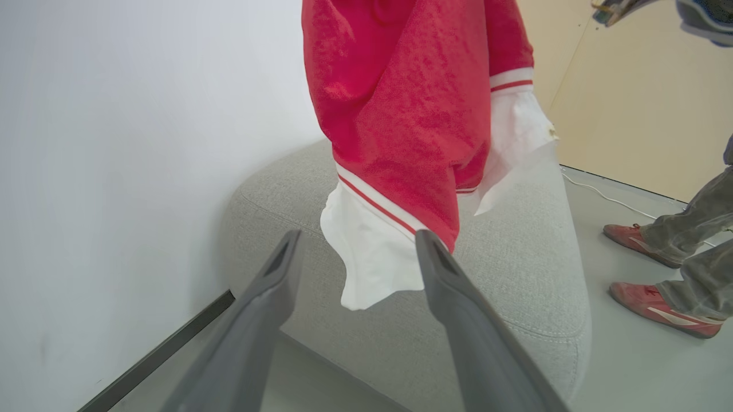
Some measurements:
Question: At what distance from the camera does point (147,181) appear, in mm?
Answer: About 374 mm.

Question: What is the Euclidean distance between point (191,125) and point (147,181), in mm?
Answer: Around 97 mm.

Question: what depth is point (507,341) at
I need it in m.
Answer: It's 0.065 m away.

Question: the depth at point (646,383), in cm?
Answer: That's 58.6 cm.

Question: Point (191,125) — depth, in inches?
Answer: 15.7 in from the camera.

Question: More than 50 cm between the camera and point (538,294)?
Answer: No.

